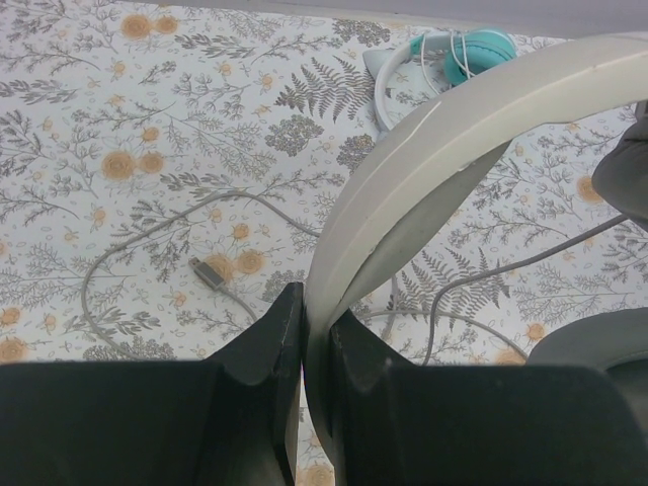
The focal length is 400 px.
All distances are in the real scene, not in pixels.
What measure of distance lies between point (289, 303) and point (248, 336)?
1.07 inches

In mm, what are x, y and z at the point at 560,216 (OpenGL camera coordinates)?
(317, 40, -510)

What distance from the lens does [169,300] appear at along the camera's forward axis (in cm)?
45.8

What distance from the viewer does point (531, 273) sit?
1.612 feet

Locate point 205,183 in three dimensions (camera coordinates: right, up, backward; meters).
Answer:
(-0.137, 0.078, -0.491)

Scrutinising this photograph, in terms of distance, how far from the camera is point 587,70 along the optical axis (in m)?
0.08

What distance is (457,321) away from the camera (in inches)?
18.61

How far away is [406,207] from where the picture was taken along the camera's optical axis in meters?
0.09

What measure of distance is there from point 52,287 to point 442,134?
49.9 cm

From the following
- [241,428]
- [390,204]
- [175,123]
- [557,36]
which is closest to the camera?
[241,428]

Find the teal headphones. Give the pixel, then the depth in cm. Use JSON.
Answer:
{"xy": [470, 49], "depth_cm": 47.2}

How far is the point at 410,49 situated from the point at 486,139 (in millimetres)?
504

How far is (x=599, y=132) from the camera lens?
0.54m

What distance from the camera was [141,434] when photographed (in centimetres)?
3.0

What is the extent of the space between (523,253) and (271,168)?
0.34 metres

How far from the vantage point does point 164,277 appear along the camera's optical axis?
463mm

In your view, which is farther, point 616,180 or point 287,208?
point 287,208

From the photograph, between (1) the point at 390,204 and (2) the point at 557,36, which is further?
(2) the point at 557,36
